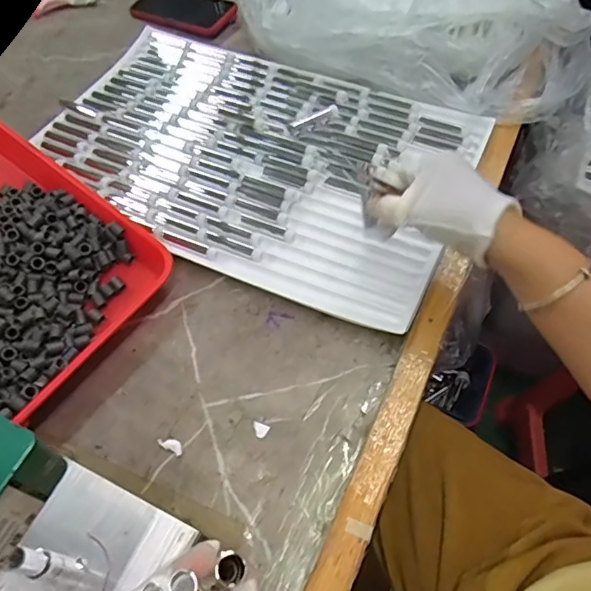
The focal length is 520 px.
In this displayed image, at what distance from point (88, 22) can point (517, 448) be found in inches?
44.49

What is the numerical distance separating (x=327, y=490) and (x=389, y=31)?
516 mm

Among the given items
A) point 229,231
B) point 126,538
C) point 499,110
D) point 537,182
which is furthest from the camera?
point 537,182

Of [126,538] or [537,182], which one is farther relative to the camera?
[537,182]

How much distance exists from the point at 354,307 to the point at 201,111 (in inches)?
13.20

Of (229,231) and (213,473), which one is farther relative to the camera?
(229,231)

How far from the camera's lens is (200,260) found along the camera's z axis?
1.691 feet

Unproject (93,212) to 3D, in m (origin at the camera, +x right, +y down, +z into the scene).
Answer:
(-0.206, -0.084, 0.525)

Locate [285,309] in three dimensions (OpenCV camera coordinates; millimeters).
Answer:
(-10, 14, 504)

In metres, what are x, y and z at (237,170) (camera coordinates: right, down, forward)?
(-0.066, -0.141, 0.585)

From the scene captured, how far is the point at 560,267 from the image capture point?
0.377m

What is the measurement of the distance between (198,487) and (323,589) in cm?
12.4

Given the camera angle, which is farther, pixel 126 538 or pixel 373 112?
pixel 373 112

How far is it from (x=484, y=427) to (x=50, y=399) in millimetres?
932

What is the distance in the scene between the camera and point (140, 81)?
674mm

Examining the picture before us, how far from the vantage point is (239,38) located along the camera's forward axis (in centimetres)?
79.6

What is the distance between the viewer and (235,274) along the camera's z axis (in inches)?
19.79

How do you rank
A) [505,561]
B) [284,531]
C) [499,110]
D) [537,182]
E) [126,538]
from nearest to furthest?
[126,538]
[284,531]
[505,561]
[499,110]
[537,182]

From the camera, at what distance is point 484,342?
1.091 metres

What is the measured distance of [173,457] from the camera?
0.430 metres

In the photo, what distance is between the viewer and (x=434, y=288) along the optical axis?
0.489 metres

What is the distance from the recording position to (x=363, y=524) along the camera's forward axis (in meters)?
0.379

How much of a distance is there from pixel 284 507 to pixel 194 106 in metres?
0.483
